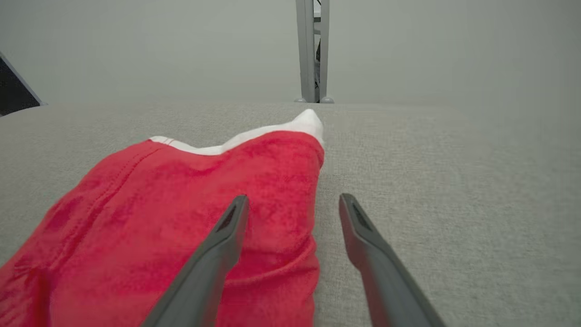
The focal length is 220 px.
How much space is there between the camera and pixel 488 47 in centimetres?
44.1

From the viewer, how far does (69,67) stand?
67.7cm

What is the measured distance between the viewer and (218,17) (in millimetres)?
512

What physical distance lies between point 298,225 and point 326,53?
0.519 metres

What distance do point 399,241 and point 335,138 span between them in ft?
0.404

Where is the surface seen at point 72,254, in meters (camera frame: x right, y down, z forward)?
(-0.117, 0.049, 0.116)

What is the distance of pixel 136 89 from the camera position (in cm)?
68.8

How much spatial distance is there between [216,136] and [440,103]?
547 mm

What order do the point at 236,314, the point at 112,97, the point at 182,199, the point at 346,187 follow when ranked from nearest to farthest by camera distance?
1. the point at 236,314
2. the point at 182,199
3. the point at 346,187
4. the point at 112,97

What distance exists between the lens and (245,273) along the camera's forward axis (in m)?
0.103

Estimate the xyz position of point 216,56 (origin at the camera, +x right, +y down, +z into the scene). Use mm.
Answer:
(-187, -274, 574)

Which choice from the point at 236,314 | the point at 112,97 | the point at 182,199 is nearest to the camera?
the point at 236,314

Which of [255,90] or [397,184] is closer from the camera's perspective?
[397,184]

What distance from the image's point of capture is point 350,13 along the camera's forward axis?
0.465 m

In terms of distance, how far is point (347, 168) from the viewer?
19.8 cm

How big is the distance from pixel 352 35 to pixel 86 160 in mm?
521

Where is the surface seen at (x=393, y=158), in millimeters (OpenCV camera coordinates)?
(97, -4, 207)

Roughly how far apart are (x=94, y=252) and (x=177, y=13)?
596mm

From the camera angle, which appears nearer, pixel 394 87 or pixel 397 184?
pixel 397 184

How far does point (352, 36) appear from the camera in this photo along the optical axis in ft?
1.612

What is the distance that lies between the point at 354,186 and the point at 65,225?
190 mm

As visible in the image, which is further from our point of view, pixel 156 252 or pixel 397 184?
pixel 397 184

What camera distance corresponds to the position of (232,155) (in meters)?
0.141
